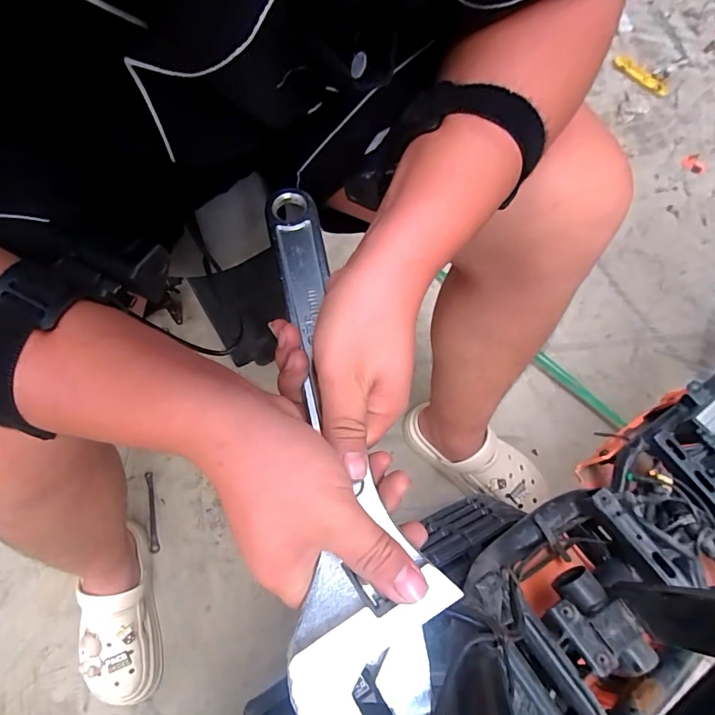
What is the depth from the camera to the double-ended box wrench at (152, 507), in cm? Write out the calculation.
Edge pixels: (148, 471), (155, 553)
Physical size across the view ≈ 14.3 cm
Size in the image = √((155 - 148)² + (553 - 471)²) = 82 px
Focal length ≈ 440 px
Distance from the camera = focal length × physical size / size in the image = 440 × 14.3 / 82 = 76.7 cm
